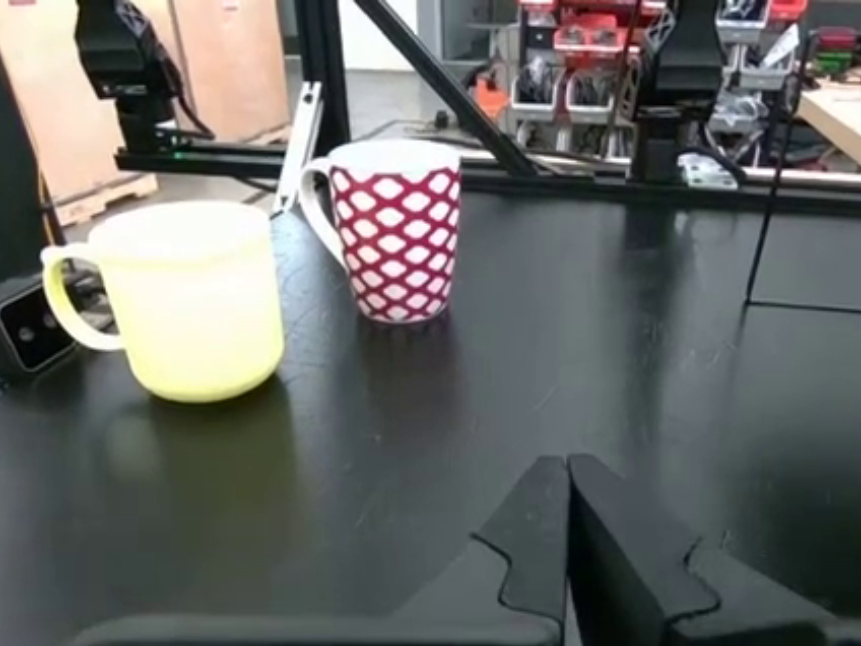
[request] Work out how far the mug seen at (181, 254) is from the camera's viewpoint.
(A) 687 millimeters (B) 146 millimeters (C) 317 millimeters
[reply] C
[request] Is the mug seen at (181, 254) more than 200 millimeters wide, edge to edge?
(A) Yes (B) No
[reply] B
